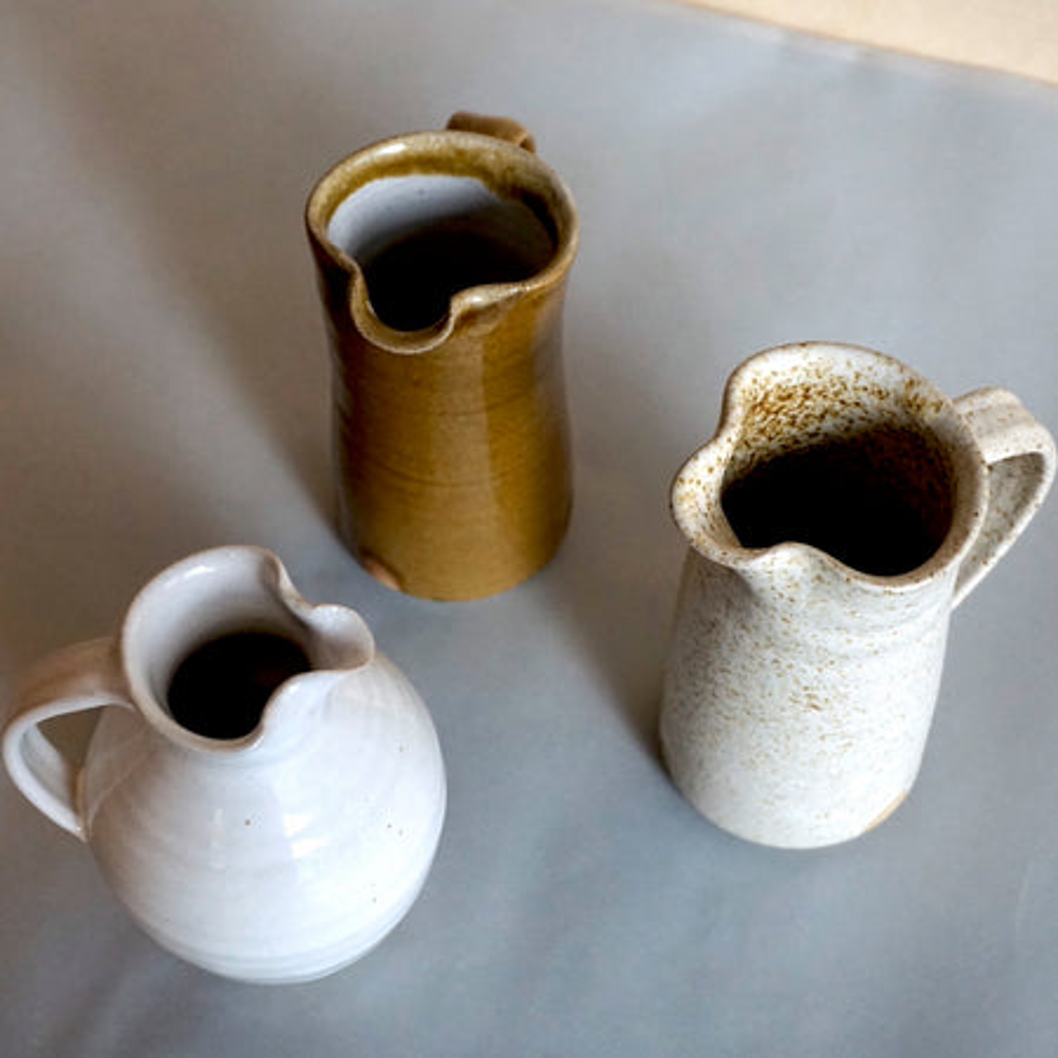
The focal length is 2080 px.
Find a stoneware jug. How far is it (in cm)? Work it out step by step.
Location: (447, 353)
Edges: (452, 118), (457, 598)
Size in pixels = sqrt((457 - 452)**2 + (598 - 118)**2) = 480 px
Physical size ~ 18.1 cm
Distance from the camera = focal length * physical size / size in pixels = 2080 * 18.1 / 480 = 78.4 cm
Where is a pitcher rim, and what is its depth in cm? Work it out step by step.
Location: (798, 548)
Edges: (685, 461), (986, 494)
Size in pixels = sqrt((986 - 685)**2 + (494 - 461)**2) = 303 px
Physical size ~ 9.5 cm
Distance from the camera = focal length * physical size / size in pixels = 2080 * 9.5 / 303 = 65.2 cm
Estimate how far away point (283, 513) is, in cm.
89.0
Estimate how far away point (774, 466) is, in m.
0.735
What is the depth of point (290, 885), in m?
0.671
